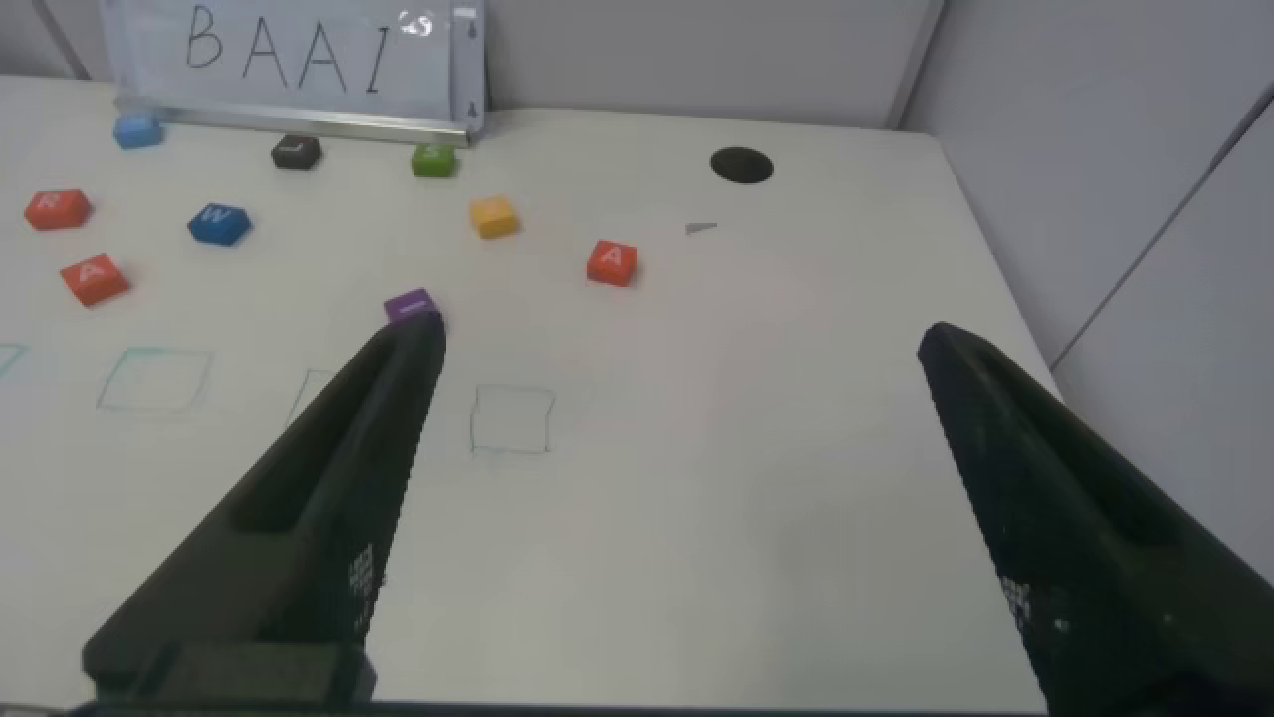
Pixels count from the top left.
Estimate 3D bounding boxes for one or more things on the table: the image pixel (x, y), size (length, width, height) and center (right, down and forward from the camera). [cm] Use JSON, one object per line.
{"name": "red letter block", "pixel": [614, 263], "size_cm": [3.2, 3.0, 1.6], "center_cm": [-1.8, -6.8, 48.6]}

